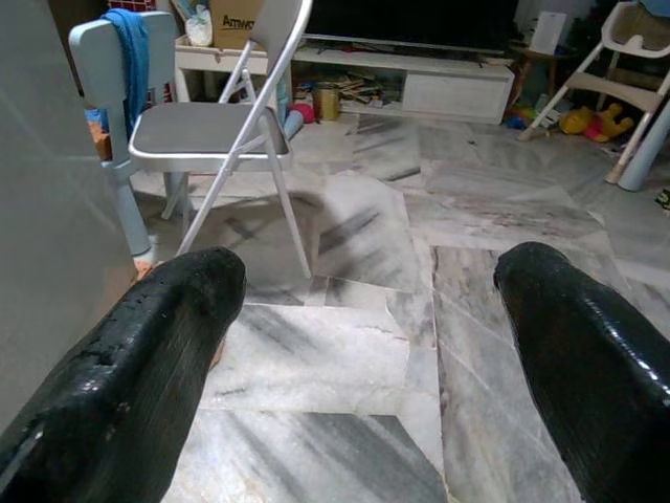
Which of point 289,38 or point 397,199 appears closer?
point 289,38

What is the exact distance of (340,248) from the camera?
4.525 feet

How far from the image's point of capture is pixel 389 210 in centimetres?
158.5

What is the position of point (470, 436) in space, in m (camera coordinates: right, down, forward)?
(0.293, 0.404, 0.901)

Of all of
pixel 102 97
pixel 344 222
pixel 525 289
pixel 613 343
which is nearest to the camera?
pixel 613 343

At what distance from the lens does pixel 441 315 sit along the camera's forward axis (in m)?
1.173

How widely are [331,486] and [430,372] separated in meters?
0.357

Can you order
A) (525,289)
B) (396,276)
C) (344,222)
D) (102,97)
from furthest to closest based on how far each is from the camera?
(344,222)
(396,276)
(102,97)
(525,289)

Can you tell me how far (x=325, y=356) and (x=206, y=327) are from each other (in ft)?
3.239

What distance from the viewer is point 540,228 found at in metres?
1.553

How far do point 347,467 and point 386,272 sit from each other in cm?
60.4

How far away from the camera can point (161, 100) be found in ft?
4.105

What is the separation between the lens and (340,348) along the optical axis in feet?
3.477

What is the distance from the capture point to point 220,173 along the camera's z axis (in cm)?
98.4

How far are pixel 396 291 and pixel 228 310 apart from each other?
1170 millimetres

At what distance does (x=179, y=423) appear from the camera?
2.83 inches

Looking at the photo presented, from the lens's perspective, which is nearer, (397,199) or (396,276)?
(396,276)

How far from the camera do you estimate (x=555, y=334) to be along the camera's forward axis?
0.253 feet

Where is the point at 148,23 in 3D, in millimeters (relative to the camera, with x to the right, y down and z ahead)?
(-486, -588, 1098)

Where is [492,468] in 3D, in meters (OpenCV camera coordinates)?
(0.322, 0.448, 0.851)

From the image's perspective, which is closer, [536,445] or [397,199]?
[536,445]

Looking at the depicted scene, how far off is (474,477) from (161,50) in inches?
51.55

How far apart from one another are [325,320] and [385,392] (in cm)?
25.4
